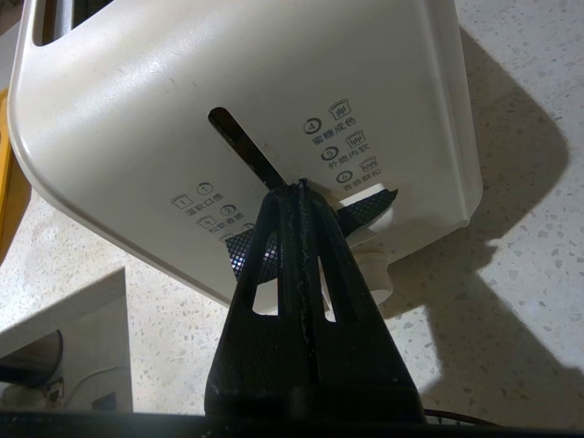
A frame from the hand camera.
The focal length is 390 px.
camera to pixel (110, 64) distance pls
0.092 meters.
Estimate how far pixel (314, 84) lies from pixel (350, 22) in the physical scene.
0.016 meters.
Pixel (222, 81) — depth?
0.090 meters.
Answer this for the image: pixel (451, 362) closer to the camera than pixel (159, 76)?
No.
